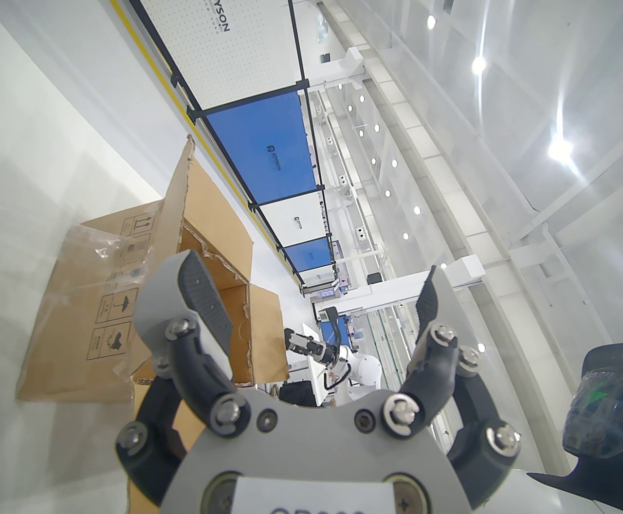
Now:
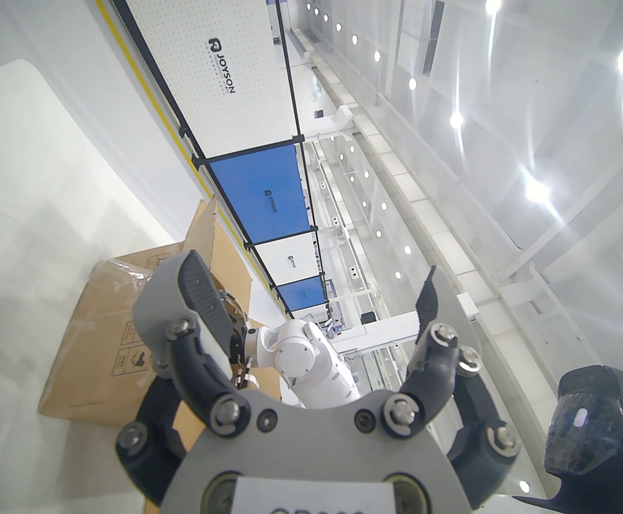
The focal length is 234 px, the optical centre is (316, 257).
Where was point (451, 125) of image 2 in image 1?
[473, 71]
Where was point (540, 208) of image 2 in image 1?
[561, 166]
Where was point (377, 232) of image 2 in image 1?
[386, 192]
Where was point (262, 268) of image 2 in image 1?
[267, 229]
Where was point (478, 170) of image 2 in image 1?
[498, 123]
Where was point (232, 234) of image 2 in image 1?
[236, 195]
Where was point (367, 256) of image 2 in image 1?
[375, 217]
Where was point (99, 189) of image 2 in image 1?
[66, 140]
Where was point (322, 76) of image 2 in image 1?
[329, 13]
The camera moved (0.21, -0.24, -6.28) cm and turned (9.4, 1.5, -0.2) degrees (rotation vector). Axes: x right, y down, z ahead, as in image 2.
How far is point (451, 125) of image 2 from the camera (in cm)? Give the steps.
In image 1: (473, 71)
Lens distortion: too large to triangulate
Depth by eye ≈ 471.3 cm
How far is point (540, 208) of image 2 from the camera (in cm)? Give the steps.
In image 1: (561, 166)
Lens distortion: too large to triangulate
Depth by eye ≈ 356.1 cm
